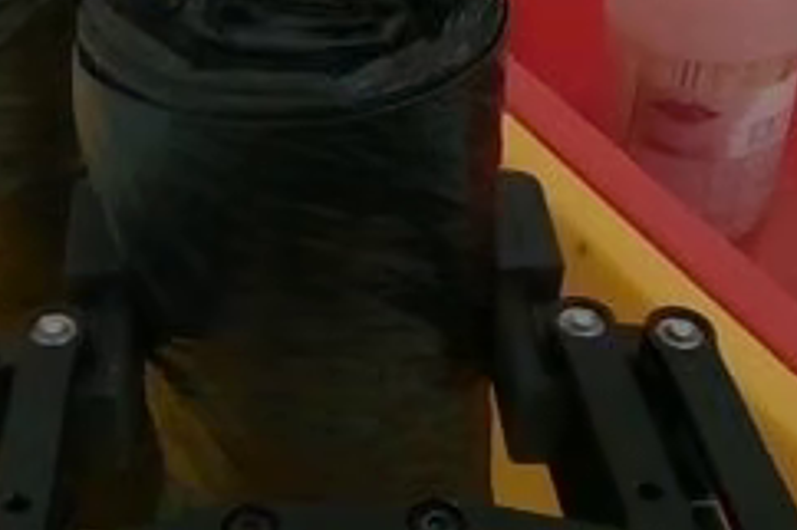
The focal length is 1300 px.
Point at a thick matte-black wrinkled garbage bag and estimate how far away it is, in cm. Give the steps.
Location: (284, 70)
Edges: (103, 209), (495, 209)
Apparent span = 495 - 103 = 392 px
Physical span ≈ 4.8 cm
Depth = focal length * physical span / apparent span = 1300 * 4.8 / 392 = 15.9 cm
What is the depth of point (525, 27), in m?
0.38
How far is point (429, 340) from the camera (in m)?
0.16
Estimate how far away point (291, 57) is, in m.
0.15
